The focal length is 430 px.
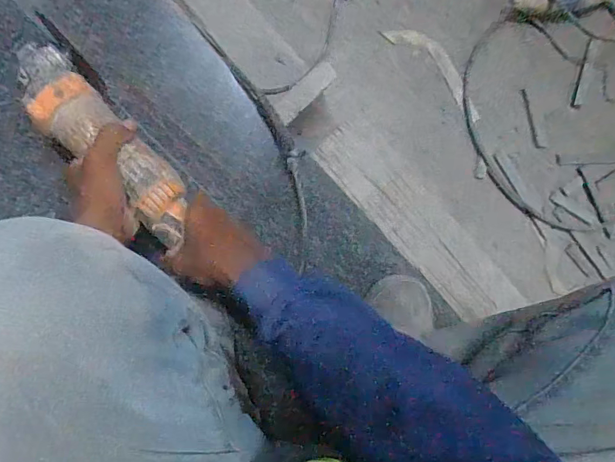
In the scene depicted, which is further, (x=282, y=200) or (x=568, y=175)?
(x=568, y=175)

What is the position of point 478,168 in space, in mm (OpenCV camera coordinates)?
(306, -113, 765)

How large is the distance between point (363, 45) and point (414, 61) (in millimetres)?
94

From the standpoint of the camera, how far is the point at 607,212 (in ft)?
2.617

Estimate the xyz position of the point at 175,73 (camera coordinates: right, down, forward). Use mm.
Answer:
(-172, -205, 555)

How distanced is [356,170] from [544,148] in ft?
1.286

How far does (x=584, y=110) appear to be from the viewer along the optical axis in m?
0.769

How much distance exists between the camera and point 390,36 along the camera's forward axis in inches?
28.97

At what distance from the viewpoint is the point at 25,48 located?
18.18 inches

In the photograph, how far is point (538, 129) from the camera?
0.767 meters

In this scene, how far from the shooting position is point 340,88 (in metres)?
0.737

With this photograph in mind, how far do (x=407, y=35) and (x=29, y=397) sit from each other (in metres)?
0.755

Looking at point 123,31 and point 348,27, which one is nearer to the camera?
point 123,31

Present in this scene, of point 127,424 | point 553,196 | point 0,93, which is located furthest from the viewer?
point 553,196

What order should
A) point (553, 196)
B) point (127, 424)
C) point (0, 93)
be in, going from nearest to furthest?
1. point (127, 424)
2. point (0, 93)
3. point (553, 196)

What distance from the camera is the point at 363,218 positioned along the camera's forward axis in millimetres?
607

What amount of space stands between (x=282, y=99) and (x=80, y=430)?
0.502 metres

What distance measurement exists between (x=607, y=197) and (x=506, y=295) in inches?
12.83

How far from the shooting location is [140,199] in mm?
447

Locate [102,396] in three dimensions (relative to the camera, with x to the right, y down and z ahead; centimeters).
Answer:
(-8.7, 7.0, 18.1)

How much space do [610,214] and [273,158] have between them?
2.141ft

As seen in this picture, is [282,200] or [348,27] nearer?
[282,200]

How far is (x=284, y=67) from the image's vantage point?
70.5 centimetres
